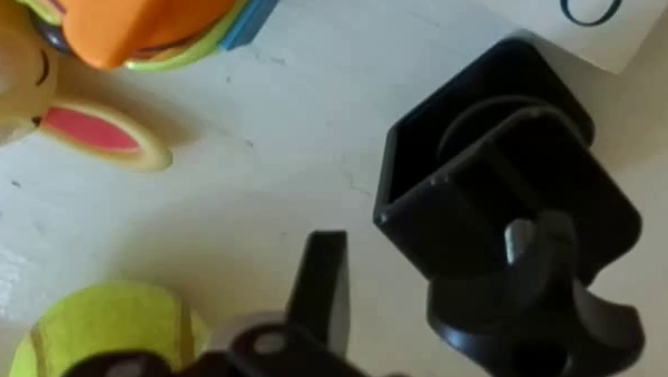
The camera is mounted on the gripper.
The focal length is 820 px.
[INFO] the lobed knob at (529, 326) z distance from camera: 14.4 cm
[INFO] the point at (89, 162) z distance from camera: 27.7 cm
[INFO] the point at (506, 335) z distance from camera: 14.5 cm
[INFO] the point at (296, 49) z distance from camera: 25.3 cm
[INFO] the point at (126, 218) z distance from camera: 28.5 cm
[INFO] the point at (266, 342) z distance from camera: 11.6 cm
